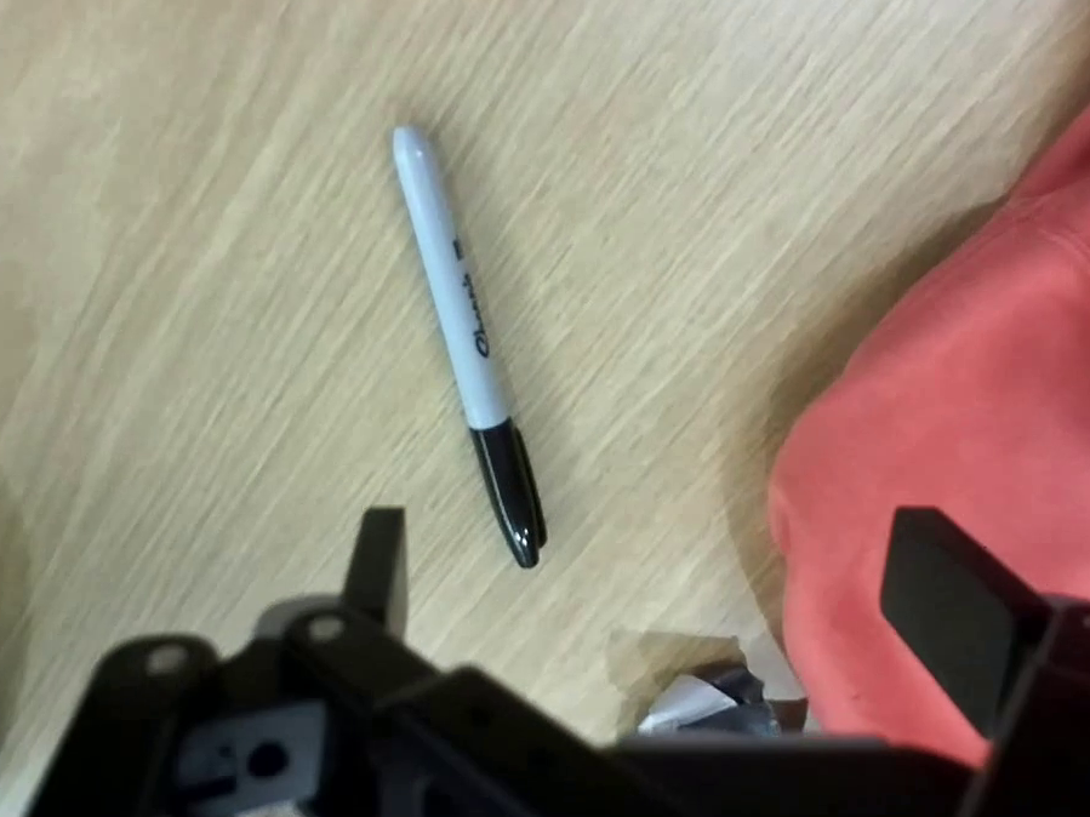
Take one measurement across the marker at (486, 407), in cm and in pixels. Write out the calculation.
Actual size ≈ 13.1 cm
Edges: (401, 128), (535, 565)
Size in pixels = √((535 - 401)² + (565 - 128)²) = 457 px
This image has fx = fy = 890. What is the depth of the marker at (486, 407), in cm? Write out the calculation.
Depth = focal length · actual size / size in pixels = 890 · 13.1 / 457 = 25.5 cm
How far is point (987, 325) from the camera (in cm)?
26.0
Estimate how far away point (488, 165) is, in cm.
23.8
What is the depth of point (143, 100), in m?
0.228
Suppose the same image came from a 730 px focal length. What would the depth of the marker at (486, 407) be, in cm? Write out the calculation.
Depth = focal length · actual size / size in pixels = 730 · 13.1 / 457 = 20.9 cm
